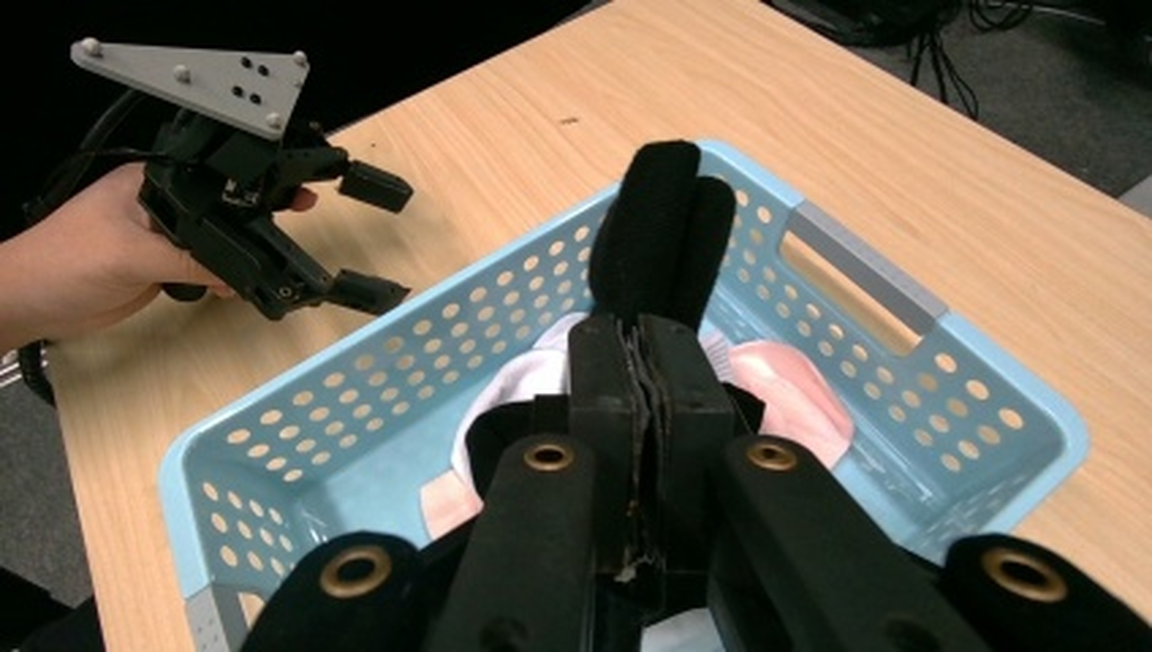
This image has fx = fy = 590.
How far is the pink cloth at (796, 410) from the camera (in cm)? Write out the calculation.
Physical size ≈ 7.3 cm
Edges: (747, 343), (835, 464)
Apparent size = √((835 - 747)² + (464 - 343)²) = 150 px
Depth = focal length · physical size / apparent size = 590 · 7.3 / 150 = 28.7 cm
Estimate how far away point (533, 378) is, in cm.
31.0
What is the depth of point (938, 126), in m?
0.413
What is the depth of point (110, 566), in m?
0.296
